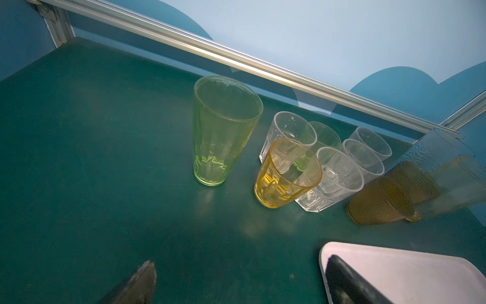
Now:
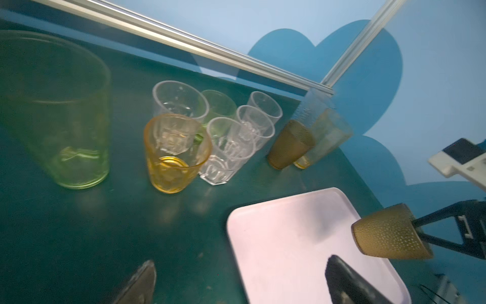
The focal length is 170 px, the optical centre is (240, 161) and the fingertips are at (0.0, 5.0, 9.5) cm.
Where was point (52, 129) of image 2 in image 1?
[210, 138]
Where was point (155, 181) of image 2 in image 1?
[261, 193]
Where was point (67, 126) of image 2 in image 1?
[223, 138]
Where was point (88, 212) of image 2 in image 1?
[210, 205]
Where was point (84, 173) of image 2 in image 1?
[213, 175]
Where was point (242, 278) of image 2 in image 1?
out of view
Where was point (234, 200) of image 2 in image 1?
[327, 232]
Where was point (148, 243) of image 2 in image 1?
[249, 246]
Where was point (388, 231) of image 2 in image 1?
out of view
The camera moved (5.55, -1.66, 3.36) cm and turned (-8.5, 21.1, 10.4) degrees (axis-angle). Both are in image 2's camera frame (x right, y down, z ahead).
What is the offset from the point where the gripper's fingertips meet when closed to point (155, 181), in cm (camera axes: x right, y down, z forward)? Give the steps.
Same point in image 1: (261, 193)
Lens distortion: small
Corrected for the turn = (261, 193) rotated by (8.5, -21.1, -10.4) degrees = (201, 169)
Parallax in x = 201 - 155 = 46 px
Pixels from centre = 201 - 240 = -39 px
Depth = (focal length * move right - pixels from centre * move ahead) / parallax = (170 * 5.55 - (-39) * 3.36) / 46 = (943.5 - (-131.04)) / 46 = 1074.54 / 46 = 23.4 cm
Right of the camera ~ -11.6 cm
Down from the camera ~ 2.5 cm
From the fingertips = (right, down, depth) - fingertips = (-11.6, 2.5, 23.4) - (0.0, 5.0, 9.5) = (-11.6, -2.5, 13.9) cm
Between the fingers? no
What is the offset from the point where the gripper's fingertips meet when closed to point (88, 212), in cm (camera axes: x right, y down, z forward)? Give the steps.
Same point in image 1: (210, 205)
Lens distortion: small
Corrected for the turn = (210, 205) rotated by (8.5, -21.1, -10.4) degrees = (148, 194)
Parallax in x = 148 - 88 = 60 px
Pixels from centre = 148 - 240 = -92 px
Depth = (focal length * move right - pixels from centre * move ahead) / parallax = (170 * 5.55 - (-92) * 3.36) / 60 = (943.5 - (-309.12)) / 60 = 1252.62 / 60 = 20.9 cm
Right of the camera ~ -18.7 cm
Down from the camera ~ 5.8 cm
From the fingertips = (right, down, depth) - fingertips = (-18.7, 5.8, 20.9) - (0.0, 5.0, 9.5) = (-18.7, 0.8, 11.4) cm
Between the fingers? no
